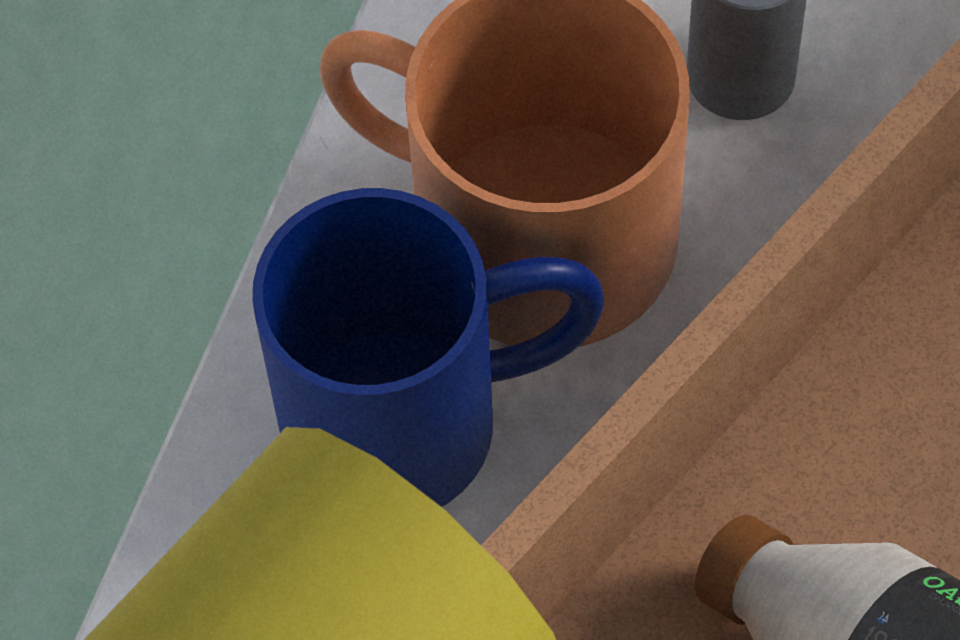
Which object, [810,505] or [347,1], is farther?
[347,1]

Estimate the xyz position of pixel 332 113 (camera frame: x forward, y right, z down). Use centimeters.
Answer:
(92.6, -4.9, -6.9)

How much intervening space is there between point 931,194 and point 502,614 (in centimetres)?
43.8

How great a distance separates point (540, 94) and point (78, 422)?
616mm

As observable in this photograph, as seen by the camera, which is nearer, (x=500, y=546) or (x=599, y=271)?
(x=500, y=546)

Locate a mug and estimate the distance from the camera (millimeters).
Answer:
(540, 140), 914 millimeters

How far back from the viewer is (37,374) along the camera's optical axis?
1371mm

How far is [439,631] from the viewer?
1.570 ft

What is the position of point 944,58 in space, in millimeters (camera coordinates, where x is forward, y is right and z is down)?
(841, 141, -79)

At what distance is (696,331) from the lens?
2.625 feet

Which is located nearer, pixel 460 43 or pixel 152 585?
pixel 152 585

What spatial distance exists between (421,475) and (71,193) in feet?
1.806

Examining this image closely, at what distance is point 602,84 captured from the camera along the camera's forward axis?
886mm

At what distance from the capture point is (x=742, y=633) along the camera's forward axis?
833mm

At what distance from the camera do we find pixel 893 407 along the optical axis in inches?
34.12

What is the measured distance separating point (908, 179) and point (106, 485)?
0.776 metres

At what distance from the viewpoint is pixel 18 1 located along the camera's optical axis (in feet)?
3.941

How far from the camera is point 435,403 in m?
0.794
